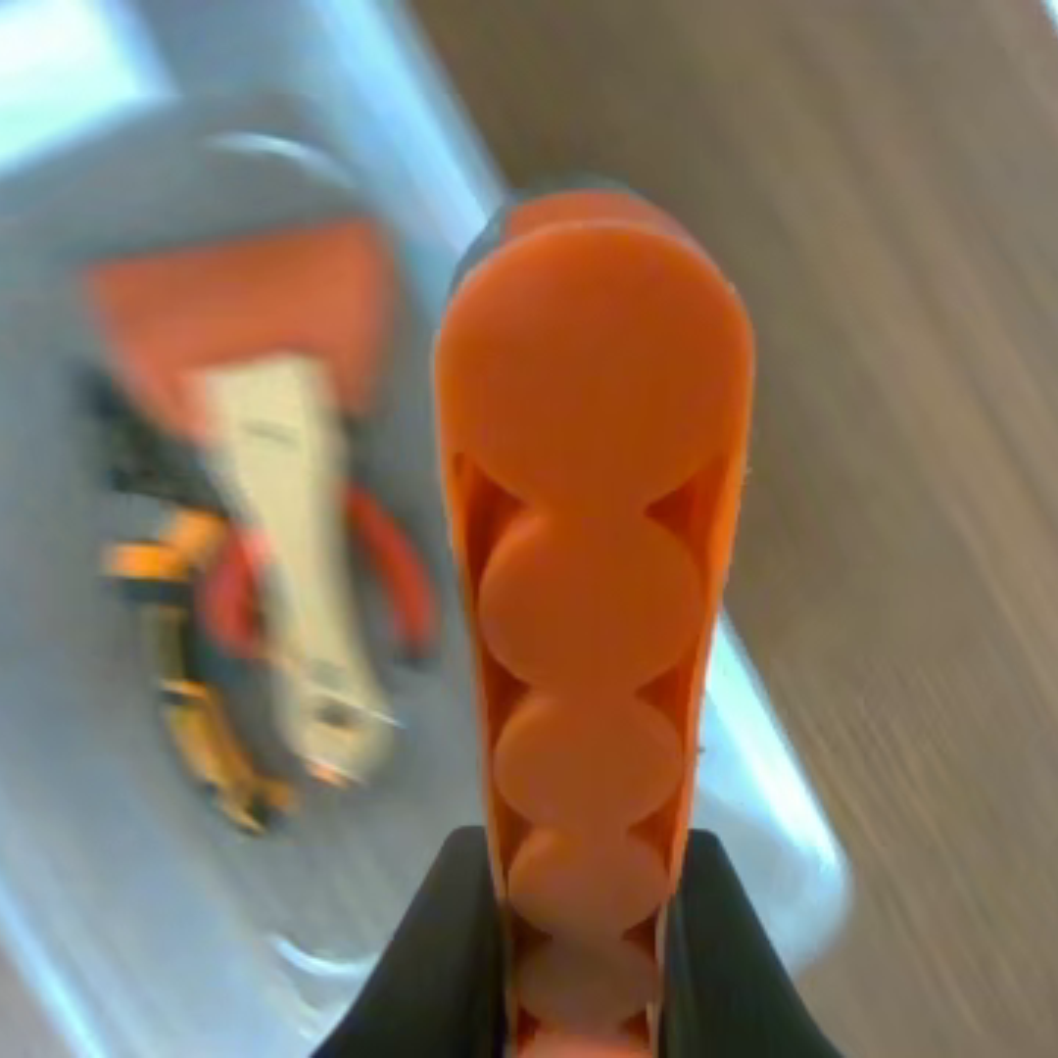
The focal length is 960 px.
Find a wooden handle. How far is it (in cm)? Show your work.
Location: (277, 459)
Opposite edges: (253, 363), (357, 779)
Size in pixels = √((357 - 253)² + (779 - 363)²) = 429 px
Physical size ≈ 14.5 cm
Distance = focal length × physical size / size in pixels = 960 × 14.5 / 429 = 32.4 cm
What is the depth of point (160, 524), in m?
0.325
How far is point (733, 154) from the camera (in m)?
0.369
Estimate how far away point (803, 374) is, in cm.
37.2
